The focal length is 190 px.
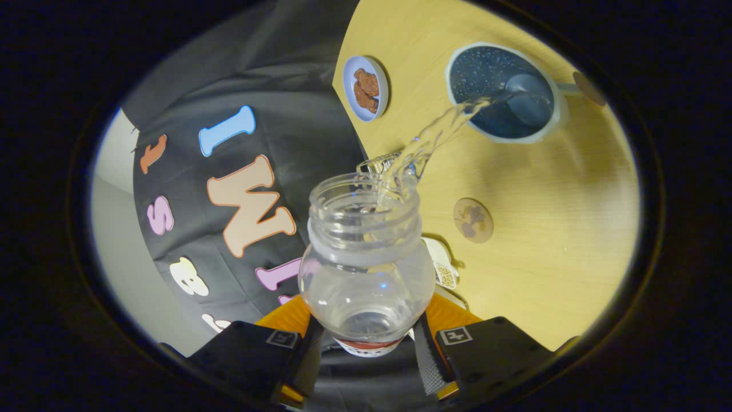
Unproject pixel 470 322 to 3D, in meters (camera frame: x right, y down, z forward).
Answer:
(0.056, 0.070, 0.077)

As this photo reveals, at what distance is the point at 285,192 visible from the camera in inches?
24.99

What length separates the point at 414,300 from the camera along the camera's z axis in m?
0.08

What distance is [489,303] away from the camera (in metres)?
0.32

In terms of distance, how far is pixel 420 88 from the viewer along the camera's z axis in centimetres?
25.0

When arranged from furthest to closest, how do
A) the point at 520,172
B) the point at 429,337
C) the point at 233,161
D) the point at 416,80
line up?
1. the point at 233,161
2. the point at 416,80
3. the point at 520,172
4. the point at 429,337

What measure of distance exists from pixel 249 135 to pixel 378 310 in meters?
0.82

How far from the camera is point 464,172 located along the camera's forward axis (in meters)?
0.28

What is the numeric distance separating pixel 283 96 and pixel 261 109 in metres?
0.11

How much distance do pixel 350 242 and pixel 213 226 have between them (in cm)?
79.7

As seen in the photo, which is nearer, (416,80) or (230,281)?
(416,80)

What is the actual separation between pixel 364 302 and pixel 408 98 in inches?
15.00

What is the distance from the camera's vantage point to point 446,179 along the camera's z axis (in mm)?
322

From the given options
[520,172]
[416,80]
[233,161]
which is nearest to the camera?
[520,172]

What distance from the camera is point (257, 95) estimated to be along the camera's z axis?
1.822 ft

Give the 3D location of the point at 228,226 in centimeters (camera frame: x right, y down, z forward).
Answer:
(-55.4, 6.1, 57.9)

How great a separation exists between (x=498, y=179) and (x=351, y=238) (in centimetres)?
24.6

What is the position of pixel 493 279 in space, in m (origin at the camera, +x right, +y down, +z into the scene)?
(0.246, 0.152, 0.294)

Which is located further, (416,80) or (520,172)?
(416,80)

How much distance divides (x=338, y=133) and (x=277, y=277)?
69.9cm

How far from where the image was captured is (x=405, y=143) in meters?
0.39

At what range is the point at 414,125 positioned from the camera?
330mm

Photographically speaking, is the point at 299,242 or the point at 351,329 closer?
the point at 351,329
